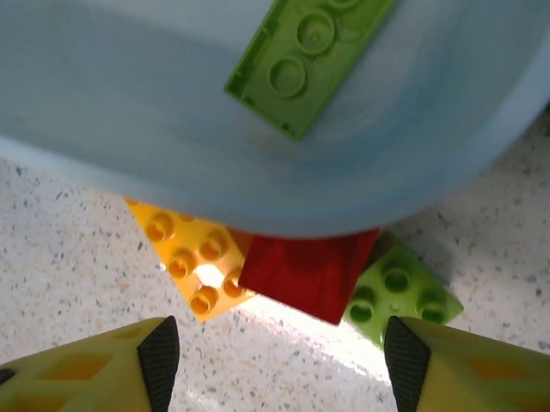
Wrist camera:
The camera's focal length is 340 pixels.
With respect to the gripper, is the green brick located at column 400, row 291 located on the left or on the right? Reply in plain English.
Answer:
Relative to the end effector, the green brick located at column 400, row 291 falls on the right.
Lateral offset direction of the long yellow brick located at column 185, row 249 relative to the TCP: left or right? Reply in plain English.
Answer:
Horizontally, the long yellow brick located at column 185, row 249 is offset from the gripper to the left.
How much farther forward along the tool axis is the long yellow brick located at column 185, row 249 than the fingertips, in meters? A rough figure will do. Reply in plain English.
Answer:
The long yellow brick located at column 185, row 249 lies ahead of the gripper tips, along the gripper axis, by 0.04m.
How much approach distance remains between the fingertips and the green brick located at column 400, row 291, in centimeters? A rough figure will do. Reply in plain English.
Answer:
The approach-axis offset between the TCP and the green brick located at column 400, row 291 is 2cm.
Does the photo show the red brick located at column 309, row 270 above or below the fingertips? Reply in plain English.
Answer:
In the photo, the red brick located at column 309, row 270 is above the fingertips.
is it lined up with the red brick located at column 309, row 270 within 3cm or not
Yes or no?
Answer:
Yes.
